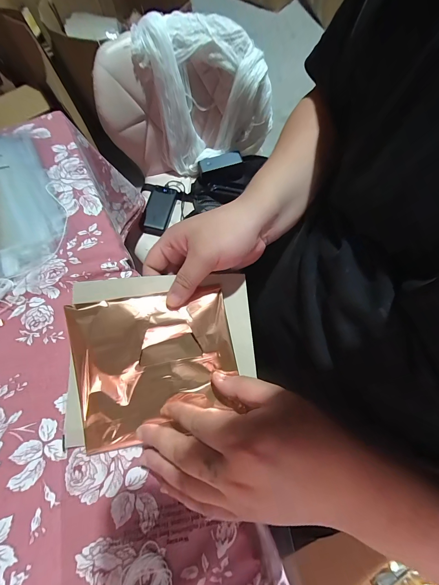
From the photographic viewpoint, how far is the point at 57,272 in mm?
314

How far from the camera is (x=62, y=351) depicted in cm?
28.3

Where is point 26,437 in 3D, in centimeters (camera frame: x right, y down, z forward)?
(-18.8, 14.2, 25.4)

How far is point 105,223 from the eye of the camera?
0.337 meters

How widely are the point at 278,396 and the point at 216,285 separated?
0.131 metres

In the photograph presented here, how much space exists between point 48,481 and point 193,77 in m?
0.815

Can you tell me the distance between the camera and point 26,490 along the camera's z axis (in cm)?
23.9

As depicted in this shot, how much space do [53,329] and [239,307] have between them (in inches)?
8.25

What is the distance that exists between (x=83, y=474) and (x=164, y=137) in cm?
79.0

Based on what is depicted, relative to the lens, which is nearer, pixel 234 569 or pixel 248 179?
pixel 234 569

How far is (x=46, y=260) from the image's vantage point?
0.319m

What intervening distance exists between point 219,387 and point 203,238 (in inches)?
5.64

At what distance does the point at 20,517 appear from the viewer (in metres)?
0.232

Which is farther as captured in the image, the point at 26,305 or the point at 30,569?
the point at 26,305

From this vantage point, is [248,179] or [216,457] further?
[248,179]

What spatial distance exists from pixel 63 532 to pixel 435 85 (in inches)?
17.59

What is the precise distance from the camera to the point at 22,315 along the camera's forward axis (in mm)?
294

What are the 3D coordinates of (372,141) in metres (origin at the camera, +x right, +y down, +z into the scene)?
(0.128, -0.127, 0.217)

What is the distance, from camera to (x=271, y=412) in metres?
0.207

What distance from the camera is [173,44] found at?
23.04 inches

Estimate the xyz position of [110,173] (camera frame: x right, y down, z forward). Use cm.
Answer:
(-22.3, -24.3, 53.0)

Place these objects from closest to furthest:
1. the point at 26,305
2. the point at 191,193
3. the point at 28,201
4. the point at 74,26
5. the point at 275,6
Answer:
the point at 26,305 → the point at 28,201 → the point at 191,193 → the point at 74,26 → the point at 275,6

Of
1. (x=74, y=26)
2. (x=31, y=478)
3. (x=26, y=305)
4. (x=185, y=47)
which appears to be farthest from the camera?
(x=74, y=26)
